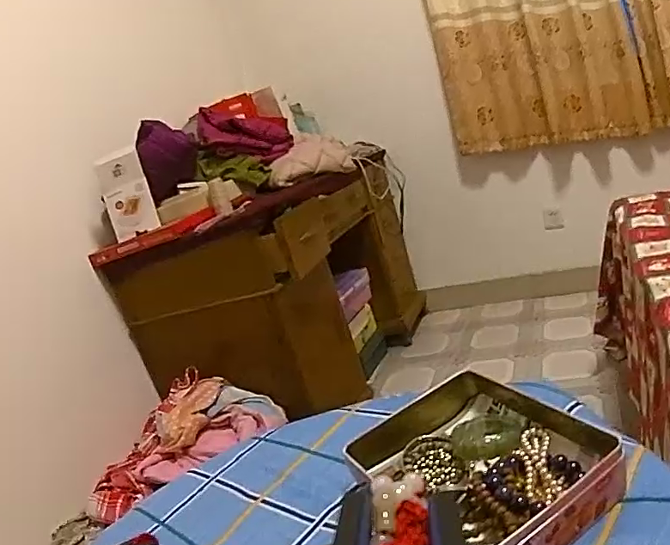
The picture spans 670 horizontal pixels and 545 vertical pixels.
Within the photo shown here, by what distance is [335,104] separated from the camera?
91.38 inches

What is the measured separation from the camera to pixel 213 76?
7.306 feet

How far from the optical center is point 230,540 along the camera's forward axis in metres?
0.435

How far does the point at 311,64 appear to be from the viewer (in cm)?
228.9

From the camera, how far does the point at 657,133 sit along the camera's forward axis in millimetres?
1847

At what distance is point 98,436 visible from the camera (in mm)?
1380

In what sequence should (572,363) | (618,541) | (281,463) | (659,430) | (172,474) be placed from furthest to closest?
(572,363), (172,474), (659,430), (281,463), (618,541)

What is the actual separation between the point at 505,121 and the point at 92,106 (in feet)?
5.103

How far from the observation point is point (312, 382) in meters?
1.451

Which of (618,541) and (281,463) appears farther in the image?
(281,463)

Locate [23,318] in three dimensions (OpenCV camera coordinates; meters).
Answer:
(-0.842, 0.083, 1.242)

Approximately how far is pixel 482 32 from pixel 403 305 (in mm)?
1211

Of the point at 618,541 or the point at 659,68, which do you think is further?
the point at 659,68

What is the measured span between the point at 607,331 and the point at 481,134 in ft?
3.305

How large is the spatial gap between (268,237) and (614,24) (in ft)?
5.220

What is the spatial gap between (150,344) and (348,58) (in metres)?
1.473

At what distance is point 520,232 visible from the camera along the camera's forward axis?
2.226 metres

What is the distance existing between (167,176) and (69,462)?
0.872 m

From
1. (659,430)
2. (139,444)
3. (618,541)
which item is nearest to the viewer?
(618,541)

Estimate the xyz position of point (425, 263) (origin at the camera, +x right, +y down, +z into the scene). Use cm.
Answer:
(41.9, -4.6, 244.2)

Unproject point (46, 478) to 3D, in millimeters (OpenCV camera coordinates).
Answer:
(-789, 502, 1180)

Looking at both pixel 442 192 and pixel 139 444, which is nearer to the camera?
pixel 139 444

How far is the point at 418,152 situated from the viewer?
2.268 metres
